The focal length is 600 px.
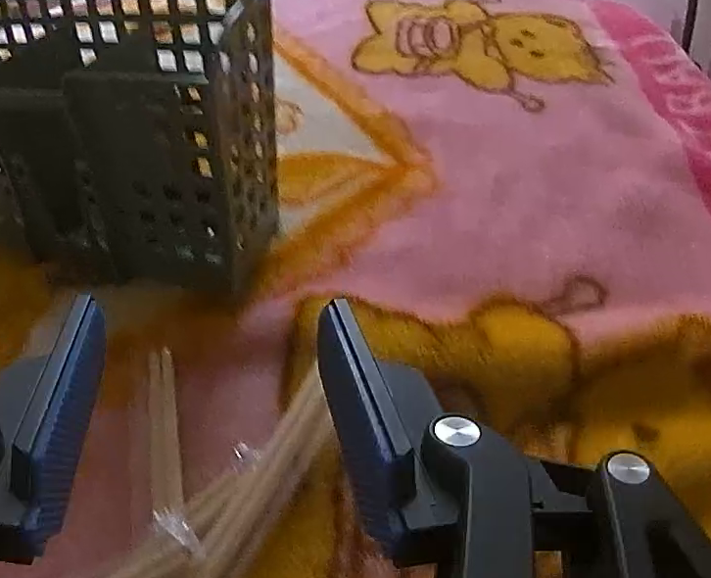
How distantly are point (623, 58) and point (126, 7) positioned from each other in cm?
39.0

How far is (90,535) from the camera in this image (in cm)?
18.1

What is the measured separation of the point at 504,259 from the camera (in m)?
0.279

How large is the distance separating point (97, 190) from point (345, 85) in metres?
0.219

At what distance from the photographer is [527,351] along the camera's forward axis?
0.758ft

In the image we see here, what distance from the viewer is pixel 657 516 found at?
7.2cm

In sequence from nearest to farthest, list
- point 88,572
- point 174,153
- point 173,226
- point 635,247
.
point 88,572 < point 174,153 < point 173,226 < point 635,247

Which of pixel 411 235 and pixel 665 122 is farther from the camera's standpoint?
pixel 665 122

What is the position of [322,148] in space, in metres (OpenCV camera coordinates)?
(-0.018, -0.081, 0.343)

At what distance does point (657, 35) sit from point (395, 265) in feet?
1.269

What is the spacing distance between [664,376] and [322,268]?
0.526 ft

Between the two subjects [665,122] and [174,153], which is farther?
[665,122]

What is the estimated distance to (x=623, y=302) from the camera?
0.259 metres

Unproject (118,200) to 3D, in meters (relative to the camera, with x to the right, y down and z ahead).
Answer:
(-0.098, -0.035, 0.232)

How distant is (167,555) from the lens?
17.0 cm

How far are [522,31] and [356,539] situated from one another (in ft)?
1.411

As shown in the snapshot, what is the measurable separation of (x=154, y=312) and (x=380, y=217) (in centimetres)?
11.9

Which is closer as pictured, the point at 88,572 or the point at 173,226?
the point at 88,572

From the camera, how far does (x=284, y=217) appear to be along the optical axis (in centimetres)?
30.1

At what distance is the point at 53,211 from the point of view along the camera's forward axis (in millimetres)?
250

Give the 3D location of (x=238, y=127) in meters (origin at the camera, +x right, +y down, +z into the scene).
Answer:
(-0.043, -0.060, 0.216)

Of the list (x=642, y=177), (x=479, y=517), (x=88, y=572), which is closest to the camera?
(x=479, y=517)

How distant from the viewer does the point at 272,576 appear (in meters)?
0.179
